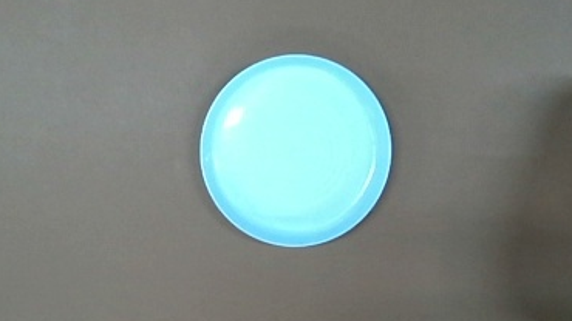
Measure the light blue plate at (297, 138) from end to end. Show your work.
True size ≈ 18.7 cm
Endpoints: (296, 54), (296, 246)
Apparent size = 246 - 54 = 192 px
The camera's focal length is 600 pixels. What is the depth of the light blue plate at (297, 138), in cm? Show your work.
Depth = focal length · true size / apparent size = 600 · 18.7 / 192 = 58.4 cm
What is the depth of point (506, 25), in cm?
57.7
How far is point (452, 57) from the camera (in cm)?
58.4
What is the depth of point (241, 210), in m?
0.60
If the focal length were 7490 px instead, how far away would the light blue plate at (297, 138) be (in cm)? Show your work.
Depth = focal length · true size / apparent size = 7490 · 18.7 / 192 = 729.5 cm
